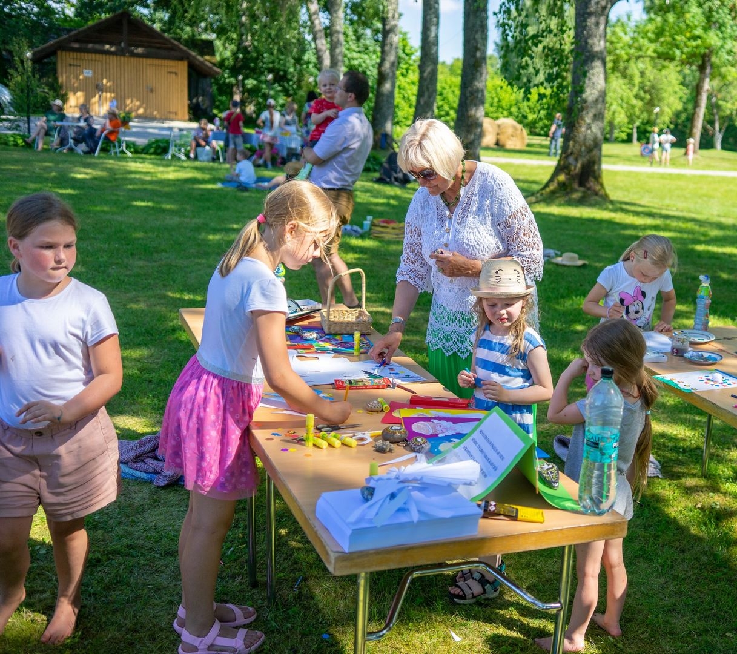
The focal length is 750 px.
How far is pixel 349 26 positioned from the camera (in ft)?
108

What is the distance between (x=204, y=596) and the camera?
8.49ft

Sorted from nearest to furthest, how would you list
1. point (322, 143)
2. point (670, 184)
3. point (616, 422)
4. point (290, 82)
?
1. point (616, 422)
2. point (322, 143)
3. point (670, 184)
4. point (290, 82)

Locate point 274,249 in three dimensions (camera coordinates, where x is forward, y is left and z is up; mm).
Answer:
(2514, 313, 259)

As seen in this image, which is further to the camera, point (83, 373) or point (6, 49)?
point (6, 49)

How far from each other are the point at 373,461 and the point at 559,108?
13.5m

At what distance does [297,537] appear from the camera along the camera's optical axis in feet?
12.0

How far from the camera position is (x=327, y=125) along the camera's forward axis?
723 cm

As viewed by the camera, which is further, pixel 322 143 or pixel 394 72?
pixel 394 72

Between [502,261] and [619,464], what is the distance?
33.5 inches

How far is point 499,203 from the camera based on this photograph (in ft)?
10.3

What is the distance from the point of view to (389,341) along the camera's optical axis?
10.8 ft

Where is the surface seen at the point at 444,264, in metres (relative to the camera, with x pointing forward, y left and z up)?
(3.19, -0.32, 0.26)

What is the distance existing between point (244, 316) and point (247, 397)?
29cm

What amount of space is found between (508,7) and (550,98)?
2172 millimetres

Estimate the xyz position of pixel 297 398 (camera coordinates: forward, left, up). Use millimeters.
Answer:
(2430, 230, -229)

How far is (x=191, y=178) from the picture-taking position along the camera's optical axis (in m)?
15.3

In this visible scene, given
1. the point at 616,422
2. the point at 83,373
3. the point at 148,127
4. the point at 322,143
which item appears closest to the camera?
the point at 616,422

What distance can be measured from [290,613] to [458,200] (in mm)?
1849

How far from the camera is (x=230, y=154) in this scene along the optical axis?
57.4 ft

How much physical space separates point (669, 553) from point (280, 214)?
2537 millimetres

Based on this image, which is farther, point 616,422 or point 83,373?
point 83,373

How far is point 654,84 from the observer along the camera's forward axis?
47.5 metres
